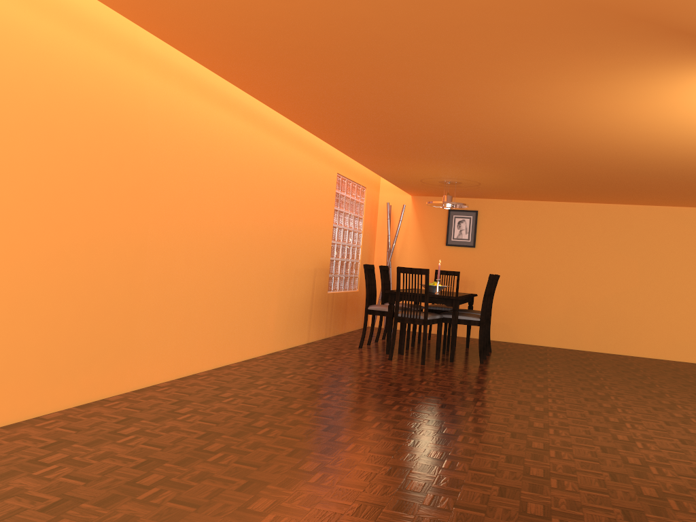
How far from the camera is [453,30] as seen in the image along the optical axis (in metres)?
2.30

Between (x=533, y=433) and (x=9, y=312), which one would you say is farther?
(x=533, y=433)

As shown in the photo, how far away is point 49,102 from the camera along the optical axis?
104 inches

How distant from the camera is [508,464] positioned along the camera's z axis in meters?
2.55

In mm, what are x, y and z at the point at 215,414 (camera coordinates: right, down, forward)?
(-654, 757, 2965)

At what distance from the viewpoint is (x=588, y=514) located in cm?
207

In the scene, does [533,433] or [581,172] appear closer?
[533,433]

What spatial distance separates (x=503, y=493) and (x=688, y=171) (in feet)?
11.7

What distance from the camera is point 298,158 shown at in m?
5.23

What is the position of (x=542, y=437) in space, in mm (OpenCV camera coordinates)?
(976, 887, 3031)

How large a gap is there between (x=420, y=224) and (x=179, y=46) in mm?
5196

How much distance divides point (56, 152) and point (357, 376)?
2468 mm

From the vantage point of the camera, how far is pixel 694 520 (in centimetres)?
209

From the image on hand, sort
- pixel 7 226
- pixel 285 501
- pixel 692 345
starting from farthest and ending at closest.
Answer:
1. pixel 692 345
2. pixel 7 226
3. pixel 285 501

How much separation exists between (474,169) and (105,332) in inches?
138

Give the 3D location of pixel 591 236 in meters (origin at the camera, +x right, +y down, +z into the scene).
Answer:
(2.83, -0.28, 7.00)

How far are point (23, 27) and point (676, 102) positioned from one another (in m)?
3.00

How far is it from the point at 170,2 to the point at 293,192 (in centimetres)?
297

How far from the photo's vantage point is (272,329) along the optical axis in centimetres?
500

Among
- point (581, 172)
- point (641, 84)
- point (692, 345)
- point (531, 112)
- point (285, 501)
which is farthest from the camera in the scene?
point (692, 345)

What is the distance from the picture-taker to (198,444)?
2.49m

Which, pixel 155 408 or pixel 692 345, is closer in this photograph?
pixel 155 408

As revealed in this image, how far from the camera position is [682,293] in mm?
6689
